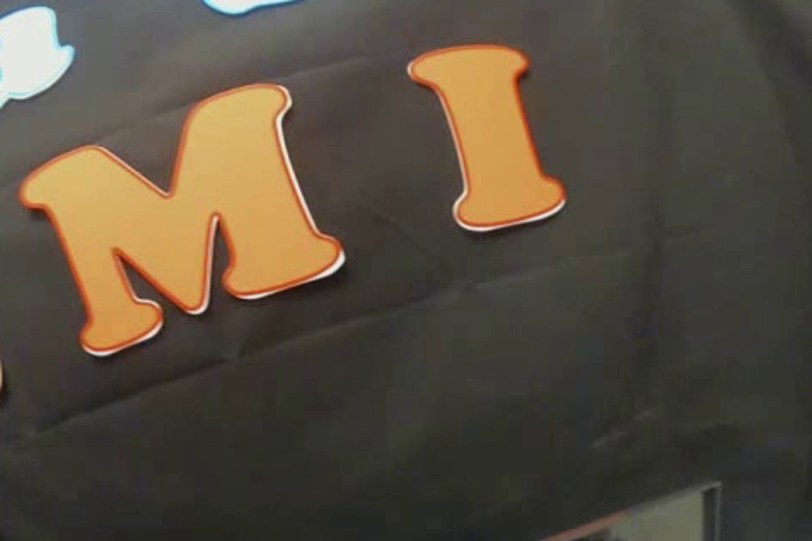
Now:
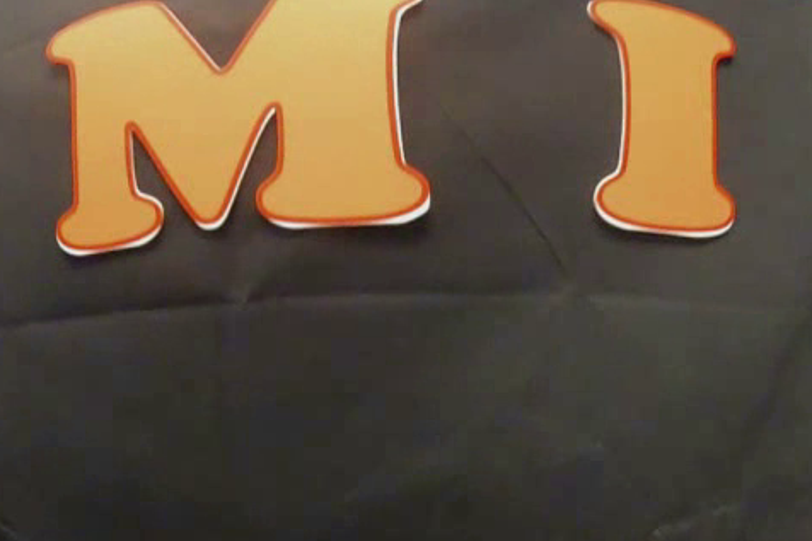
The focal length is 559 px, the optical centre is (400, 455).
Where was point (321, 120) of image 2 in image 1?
[251, 217]
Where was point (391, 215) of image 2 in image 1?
[321, 271]
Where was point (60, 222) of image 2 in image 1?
[82, 334]
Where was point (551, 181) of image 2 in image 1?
[421, 213]
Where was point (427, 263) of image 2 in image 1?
[355, 295]
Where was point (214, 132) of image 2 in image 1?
[179, 243]
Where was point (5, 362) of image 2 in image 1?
[63, 447]
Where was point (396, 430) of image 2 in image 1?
[376, 419]
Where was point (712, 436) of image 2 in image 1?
[610, 360]
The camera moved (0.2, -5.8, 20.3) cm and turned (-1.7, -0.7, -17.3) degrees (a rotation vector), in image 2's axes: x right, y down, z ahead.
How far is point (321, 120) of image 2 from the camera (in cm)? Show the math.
Match in image 1: (251, 217)
Lens distortion: too large to triangulate
Depth by eye ≈ 41.0 cm
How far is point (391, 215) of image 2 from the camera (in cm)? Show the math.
Match in image 1: (321, 271)
Lens distortion: too large to triangulate
Depth by eye ≈ 45.9 cm
